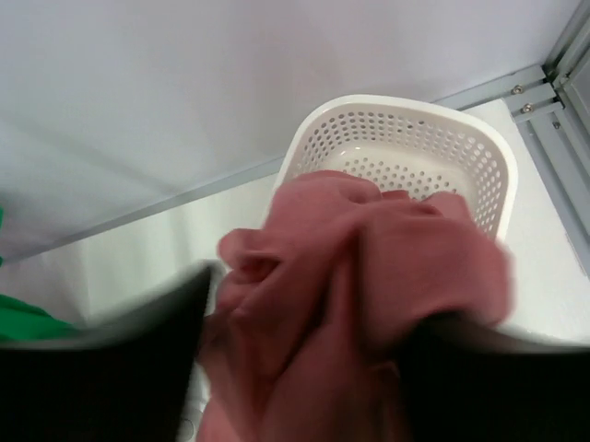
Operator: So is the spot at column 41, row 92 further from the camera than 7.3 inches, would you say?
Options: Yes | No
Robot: Yes
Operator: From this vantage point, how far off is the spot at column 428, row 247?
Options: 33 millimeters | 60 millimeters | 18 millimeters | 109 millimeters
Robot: 109 millimeters
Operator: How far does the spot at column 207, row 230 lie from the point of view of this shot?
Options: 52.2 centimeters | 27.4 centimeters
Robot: 52.2 centimeters
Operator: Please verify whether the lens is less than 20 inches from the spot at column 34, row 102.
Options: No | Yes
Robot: Yes
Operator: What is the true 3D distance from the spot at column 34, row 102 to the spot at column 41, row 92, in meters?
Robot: 0.016 meters
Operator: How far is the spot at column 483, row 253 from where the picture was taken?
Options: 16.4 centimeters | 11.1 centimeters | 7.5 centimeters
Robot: 11.1 centimeters
